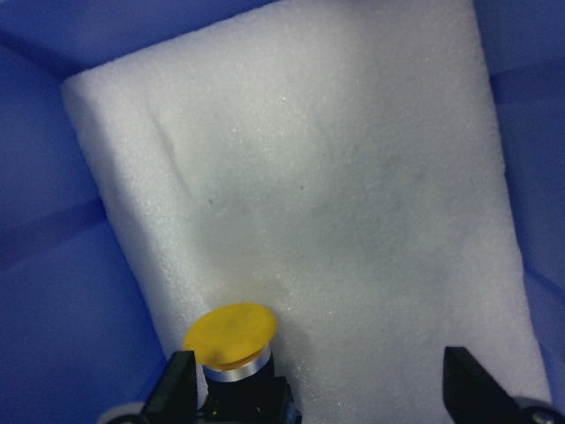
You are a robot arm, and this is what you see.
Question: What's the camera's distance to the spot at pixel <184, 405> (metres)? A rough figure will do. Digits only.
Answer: 0.13

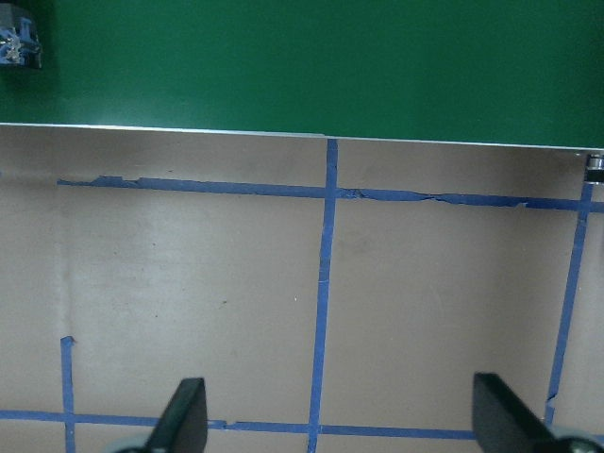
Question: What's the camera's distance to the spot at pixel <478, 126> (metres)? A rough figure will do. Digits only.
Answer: 0.33

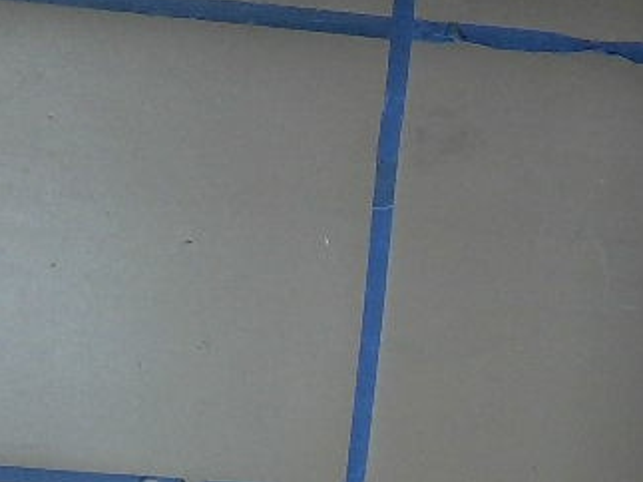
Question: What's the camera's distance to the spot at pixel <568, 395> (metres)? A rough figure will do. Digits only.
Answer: 0.47

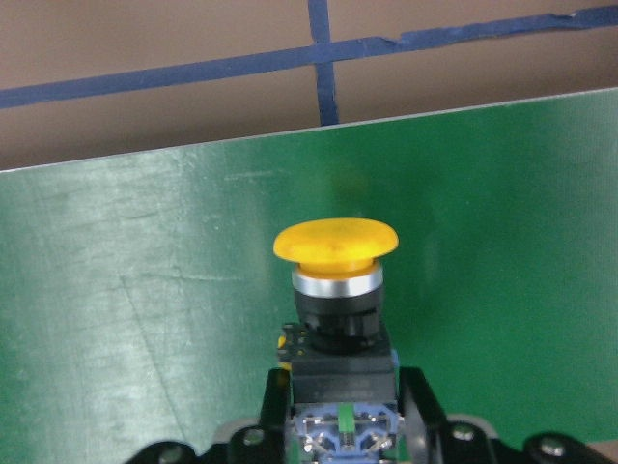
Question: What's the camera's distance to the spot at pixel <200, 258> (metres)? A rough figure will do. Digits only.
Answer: 0.19

